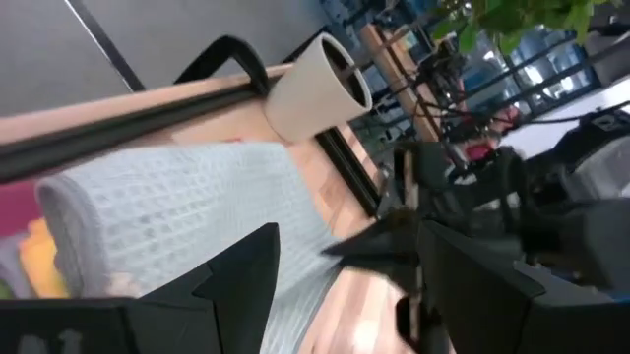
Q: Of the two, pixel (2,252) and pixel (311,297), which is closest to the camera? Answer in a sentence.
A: Between pixel (311,297) and pixel (2,252), the nearer to the camera turns out to be pixel (2,252).
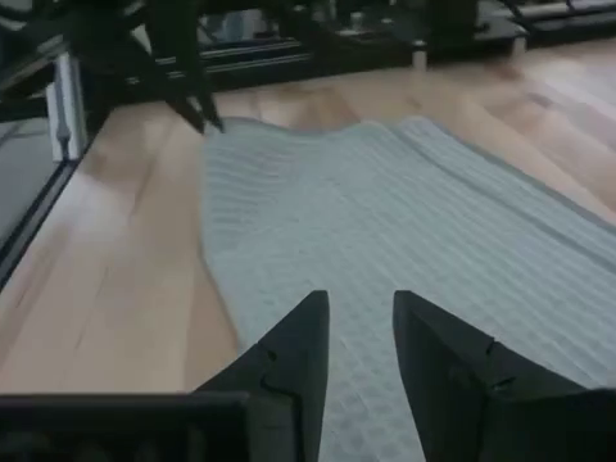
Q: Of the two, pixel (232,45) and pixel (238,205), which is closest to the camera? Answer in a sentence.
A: Between pixel (238,205) and pixel (232,45), the nearer to the camera turns out to be pixel (238,205).
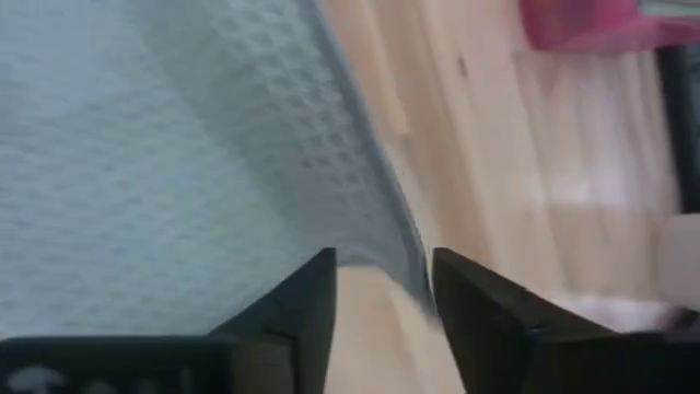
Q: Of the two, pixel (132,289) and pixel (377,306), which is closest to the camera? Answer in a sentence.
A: Between pixel (377,306) and pixel (132,289), the nearer to the camera turns out to be pixel (132,289).
